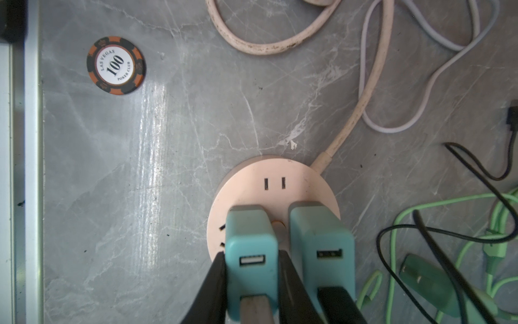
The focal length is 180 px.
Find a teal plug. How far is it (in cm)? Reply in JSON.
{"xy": [251, 240], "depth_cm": 8.3}
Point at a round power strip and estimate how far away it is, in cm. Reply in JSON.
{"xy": [270, 181], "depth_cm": 12.9}
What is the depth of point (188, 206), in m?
0.15
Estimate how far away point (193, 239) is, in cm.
15.4
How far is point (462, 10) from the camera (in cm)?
17.0
